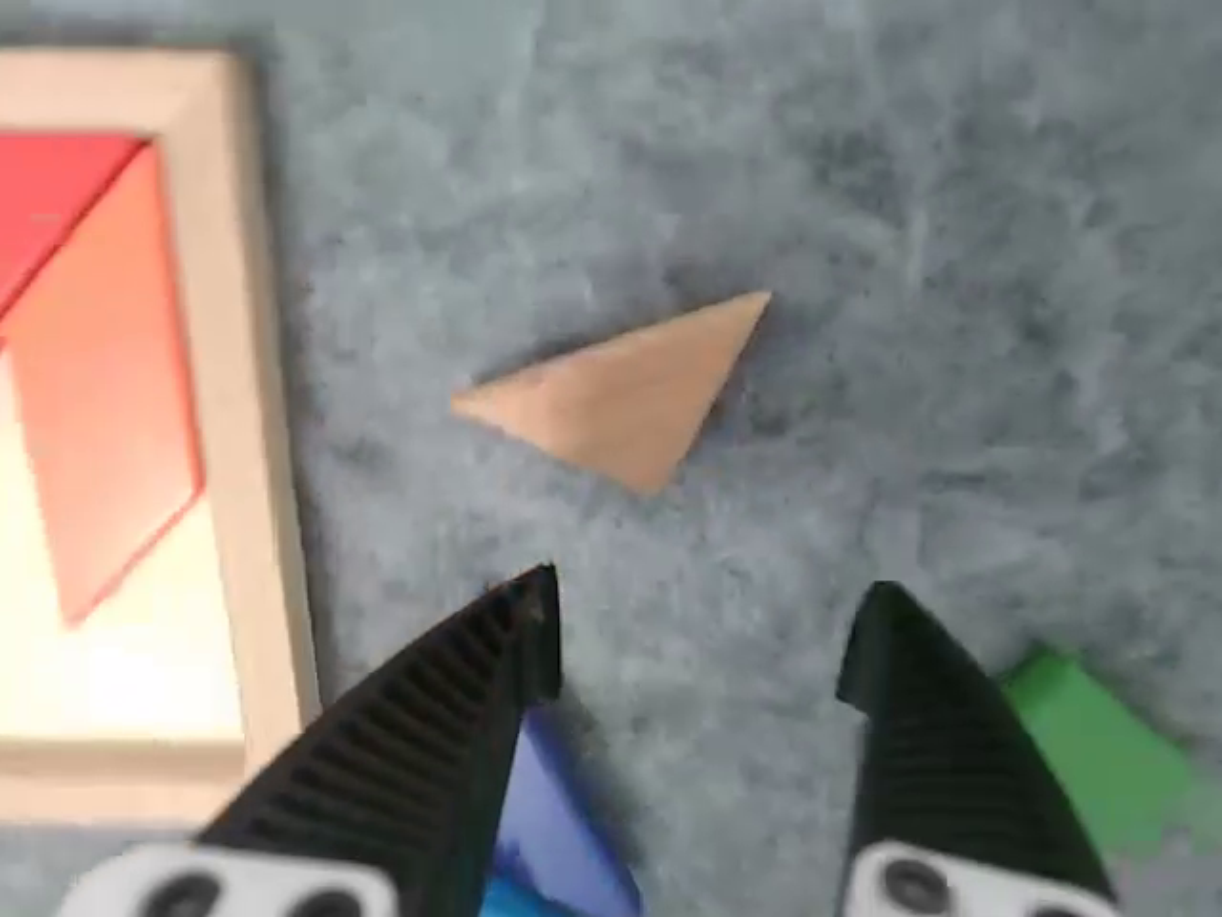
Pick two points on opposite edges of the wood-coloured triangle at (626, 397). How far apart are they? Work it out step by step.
True size ≈ 2.3 cm
Edge pixels: (607, 340), (657, 489)
Apparent size = √((657 - 607)² + (489 - 340)²) = 157 px
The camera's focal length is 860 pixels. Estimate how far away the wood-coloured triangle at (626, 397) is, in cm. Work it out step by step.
Depth = focal length · true size / apparent size = 860 · 2.3 / 157 = 12.6 cm
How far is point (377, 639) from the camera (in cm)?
14.8
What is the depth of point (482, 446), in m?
0.136
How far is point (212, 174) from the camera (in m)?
0.114
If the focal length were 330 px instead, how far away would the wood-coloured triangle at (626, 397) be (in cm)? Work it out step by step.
Depth = focal length · true size / apparent size = 330 · 2.3 / 157 = 4.8 cm
